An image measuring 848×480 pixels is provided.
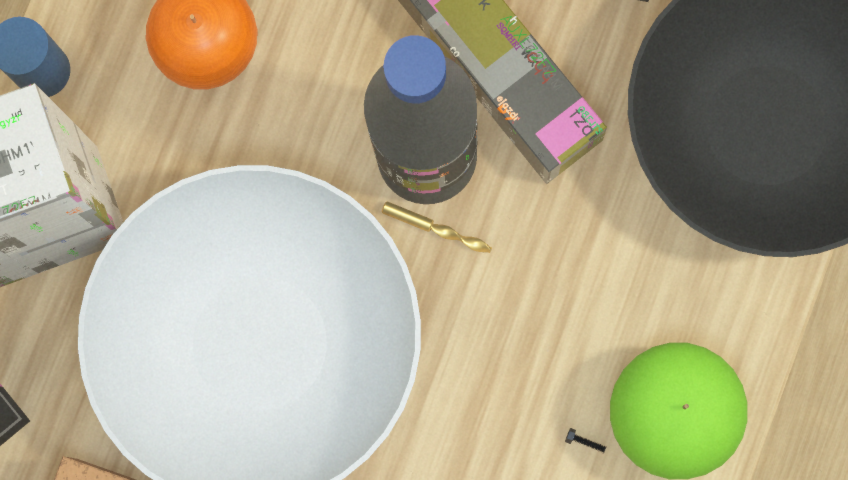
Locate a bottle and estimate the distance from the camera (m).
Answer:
(422, 122), 1.014 m

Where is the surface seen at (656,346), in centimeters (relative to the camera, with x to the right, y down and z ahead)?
(13.2, 6.0, 112.7)

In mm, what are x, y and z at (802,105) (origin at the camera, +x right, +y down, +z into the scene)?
(225, -80, 1184)

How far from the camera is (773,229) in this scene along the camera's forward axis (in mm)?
1154

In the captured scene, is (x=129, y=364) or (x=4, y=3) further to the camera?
(x=4, y=3)

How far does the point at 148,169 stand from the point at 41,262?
0.286 feet

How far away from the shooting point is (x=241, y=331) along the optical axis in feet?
3.850

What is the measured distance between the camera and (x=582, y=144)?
1.146 meters

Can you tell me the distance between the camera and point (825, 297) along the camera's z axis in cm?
192.0

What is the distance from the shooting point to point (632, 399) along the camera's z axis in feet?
3.623

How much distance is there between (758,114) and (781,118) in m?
0.014

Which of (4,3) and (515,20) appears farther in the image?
(4,3)

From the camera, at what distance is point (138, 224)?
3.729 feet

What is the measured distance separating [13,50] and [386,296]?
25.6 centimetres

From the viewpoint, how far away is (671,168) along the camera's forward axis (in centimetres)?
116.1

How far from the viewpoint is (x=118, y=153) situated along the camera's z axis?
119.5cm

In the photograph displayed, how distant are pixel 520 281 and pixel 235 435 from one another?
0.623ft
